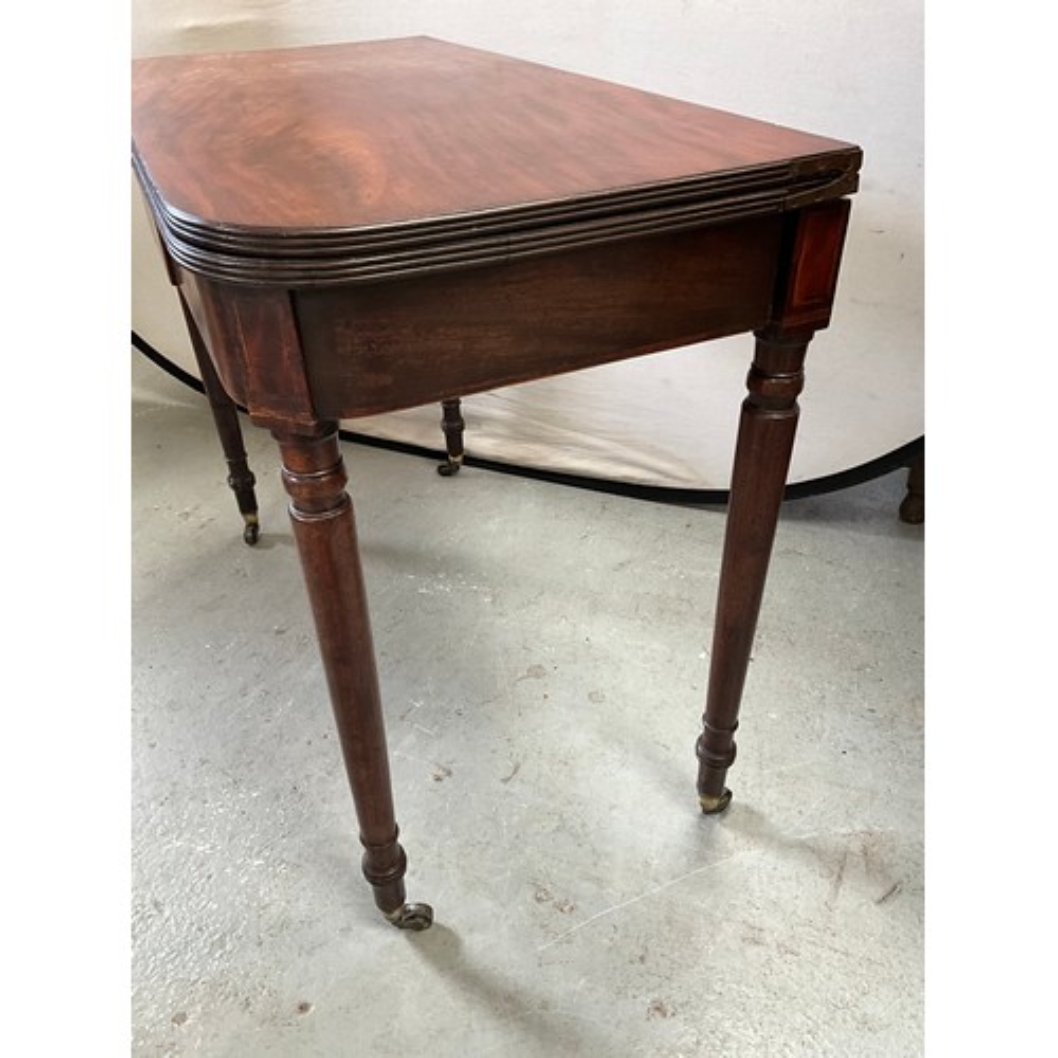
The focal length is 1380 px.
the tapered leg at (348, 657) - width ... 43 mm.
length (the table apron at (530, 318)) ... 367 mm.
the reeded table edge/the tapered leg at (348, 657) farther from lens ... The tapered leg.
